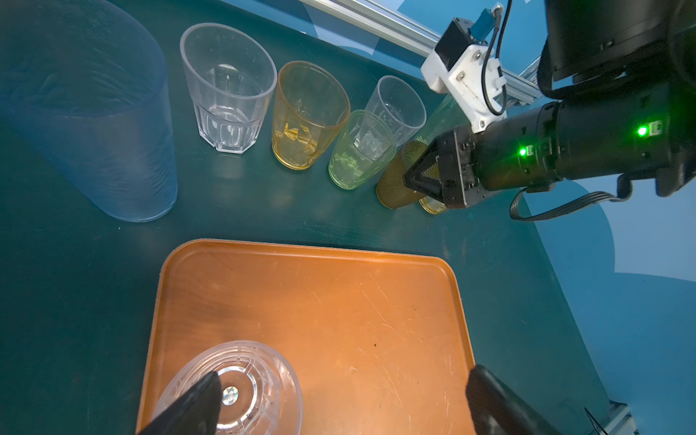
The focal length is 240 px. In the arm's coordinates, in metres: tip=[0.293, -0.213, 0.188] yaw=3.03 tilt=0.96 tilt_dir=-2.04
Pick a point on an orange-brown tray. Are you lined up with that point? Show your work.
Orange-brown tray: at (361, 314)
Going straight down, the gripper lands at: (284, 369)
Error right in the picture: about 0.112 m
Error up in the picture: about 0.049 m
Picture right, in the arm's axes = (cos(yaw), sin(yaw)) = (cos(3.03), sin(3.03)) = (-0.994, 0.111)
Picture up, in the arm's axes = (-sin(yaw), cos(yaw)) = (-0.111, -0.994)
Move = error right * picture right + error up * picture up = 0.112 * (-0.994, 0.111) + 0.049 * (-0.111, -0.994) = (-0.117, -0.036) m
Target = tip + move = (0.293, -0.213) + (-0.117, -0.036) = (0.176, -0.249) m
Length of the move = sqrt((-0.117)^2 + (-0.036)^2) = 0.122 m
Lined up (within 0.02 m)? 0.122 >= 0.02, so no
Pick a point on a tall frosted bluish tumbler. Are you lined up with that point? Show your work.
Tall frosted bluish tumbler: at (83, 41)
Going straight down, the gripper lands at: (284, 369)
Error right in the picture: about -0.149 m
Error up in the picture: about 0.177 m
Picture right, in the arm's axes = (cos(yaw), sin(yaw)) = (cos(3.03), sin(3.03)) = (-0.994, 0.111)
Picture up, in the arm's axes = (-sin(yaw), cos(yaw)) = (-0.111, -0.994)
Move = error right * picture right + error up * picture up = -0.149 * (-0.994, 0.111) + 0.177 * (-0.111, -0.994) = (0.128, -0.192) m
Target = tip + move = (0.293, -0.213) + (0.128, -0.192) = (0.421, -0.405) m
Length of the move = sqrt(0.128^2 + (-0.192)^2) = 0.231 m
Lined up (within 0.02 m)? 0.231 >= 0.02, so no
